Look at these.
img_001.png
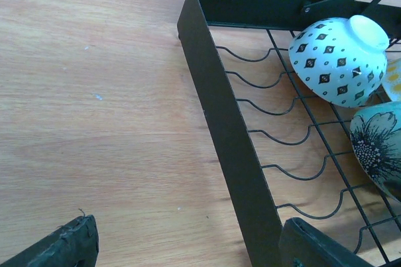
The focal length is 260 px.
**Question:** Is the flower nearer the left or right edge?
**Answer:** right

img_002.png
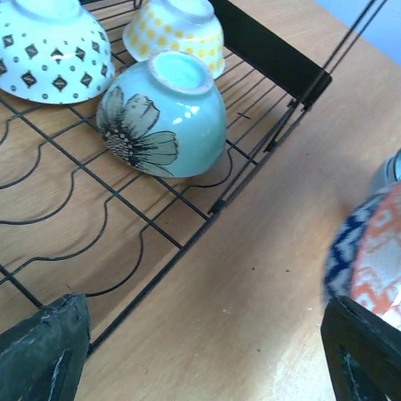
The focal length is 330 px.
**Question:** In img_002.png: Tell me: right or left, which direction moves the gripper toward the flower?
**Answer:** left

